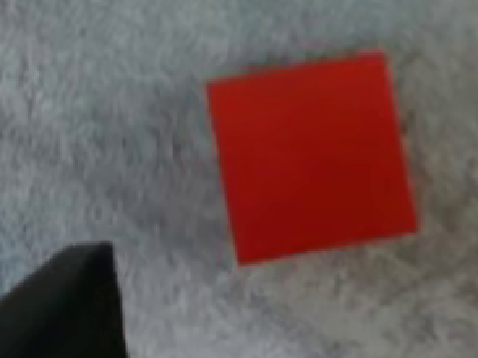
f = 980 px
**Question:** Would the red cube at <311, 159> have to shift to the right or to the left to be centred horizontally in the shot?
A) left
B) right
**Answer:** A) left

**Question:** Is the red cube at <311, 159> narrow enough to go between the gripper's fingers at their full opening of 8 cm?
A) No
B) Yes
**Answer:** B) Yes

